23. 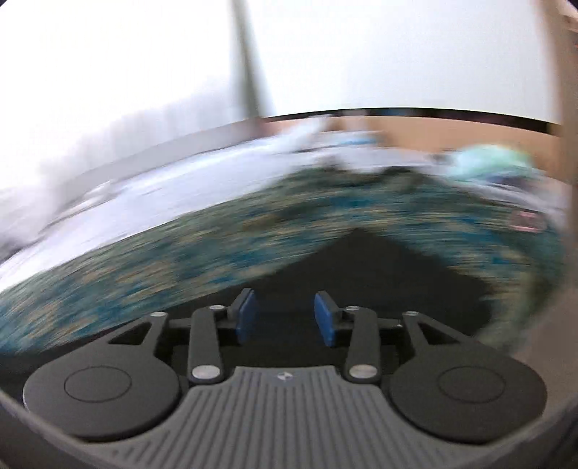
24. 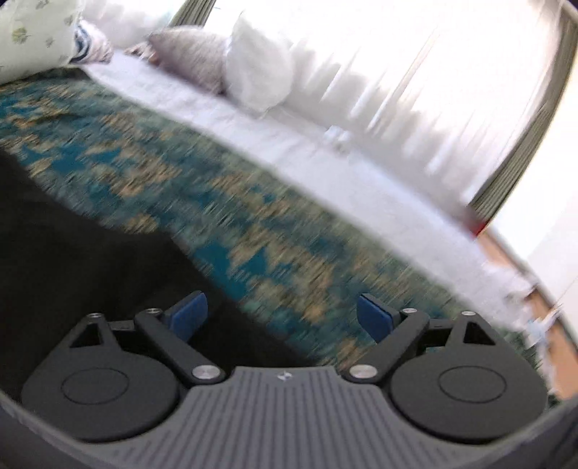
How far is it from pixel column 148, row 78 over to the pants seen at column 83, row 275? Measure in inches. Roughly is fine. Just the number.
31

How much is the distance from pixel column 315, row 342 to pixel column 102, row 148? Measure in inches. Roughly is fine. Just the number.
13

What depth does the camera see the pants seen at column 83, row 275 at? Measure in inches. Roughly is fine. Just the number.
6

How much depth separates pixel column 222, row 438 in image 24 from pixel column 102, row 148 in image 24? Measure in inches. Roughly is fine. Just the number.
9

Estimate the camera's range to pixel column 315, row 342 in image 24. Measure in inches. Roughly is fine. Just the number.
9

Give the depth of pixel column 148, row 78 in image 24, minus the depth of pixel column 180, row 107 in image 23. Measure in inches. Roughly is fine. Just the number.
-31

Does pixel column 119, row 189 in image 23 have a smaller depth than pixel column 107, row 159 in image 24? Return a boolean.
False

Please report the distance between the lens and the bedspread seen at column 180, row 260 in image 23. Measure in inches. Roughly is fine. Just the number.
17

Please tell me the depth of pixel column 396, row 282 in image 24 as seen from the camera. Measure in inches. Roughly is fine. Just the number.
16

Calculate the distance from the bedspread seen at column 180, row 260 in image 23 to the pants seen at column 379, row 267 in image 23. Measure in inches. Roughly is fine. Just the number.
12

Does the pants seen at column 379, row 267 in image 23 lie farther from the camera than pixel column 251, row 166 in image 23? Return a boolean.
False

